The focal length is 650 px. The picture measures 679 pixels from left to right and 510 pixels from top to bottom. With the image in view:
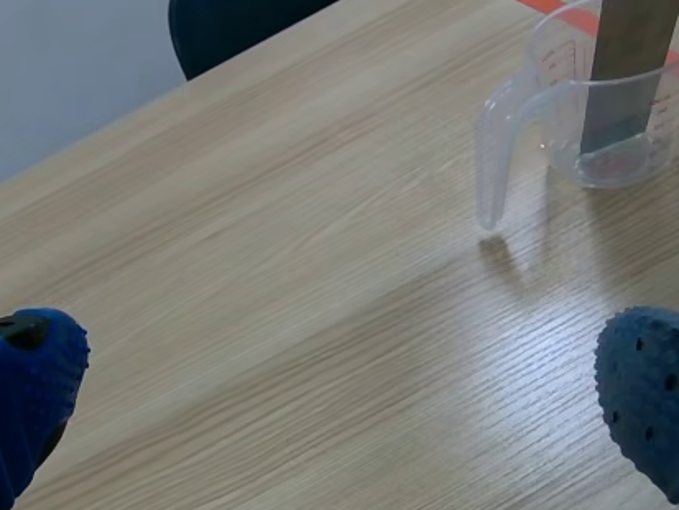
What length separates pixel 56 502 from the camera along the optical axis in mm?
356

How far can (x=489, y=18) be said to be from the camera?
590 mm

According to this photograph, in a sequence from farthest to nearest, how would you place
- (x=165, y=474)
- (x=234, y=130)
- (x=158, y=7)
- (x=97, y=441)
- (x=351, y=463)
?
(x=158, y=7) → (x=234, y=130) → (x=97, y=441) → (x=165, y=474) → (x=351, y=463)

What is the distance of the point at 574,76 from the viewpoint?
42.8cm

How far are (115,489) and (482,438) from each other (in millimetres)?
206

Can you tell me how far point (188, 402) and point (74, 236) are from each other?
0.23m

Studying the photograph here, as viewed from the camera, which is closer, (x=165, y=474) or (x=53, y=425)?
(x=53, y=425)

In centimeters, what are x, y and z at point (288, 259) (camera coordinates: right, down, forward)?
(-3.6, 0.3, 44.8)

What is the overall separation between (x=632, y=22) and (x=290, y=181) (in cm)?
25.2

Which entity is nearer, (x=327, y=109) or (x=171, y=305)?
(x=171, y=305)

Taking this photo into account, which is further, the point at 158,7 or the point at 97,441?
the point at 158,7

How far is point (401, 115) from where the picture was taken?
0.53m

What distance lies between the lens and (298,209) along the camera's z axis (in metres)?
0.48

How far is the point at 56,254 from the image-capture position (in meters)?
0.53

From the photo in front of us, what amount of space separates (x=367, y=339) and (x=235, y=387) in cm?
8.4

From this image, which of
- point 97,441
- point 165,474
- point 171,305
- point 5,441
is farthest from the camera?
point 171,305

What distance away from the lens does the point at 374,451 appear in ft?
1.08

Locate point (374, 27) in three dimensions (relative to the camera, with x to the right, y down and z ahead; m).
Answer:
(0.032, -0.216, 0.640)

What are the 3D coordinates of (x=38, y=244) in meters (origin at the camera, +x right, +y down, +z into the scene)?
(-0.263, -0.010, 0.549)

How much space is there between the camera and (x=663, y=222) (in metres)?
0.38

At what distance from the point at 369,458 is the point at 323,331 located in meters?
0.09

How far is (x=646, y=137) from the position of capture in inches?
14.71

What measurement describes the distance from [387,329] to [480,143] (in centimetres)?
12.0
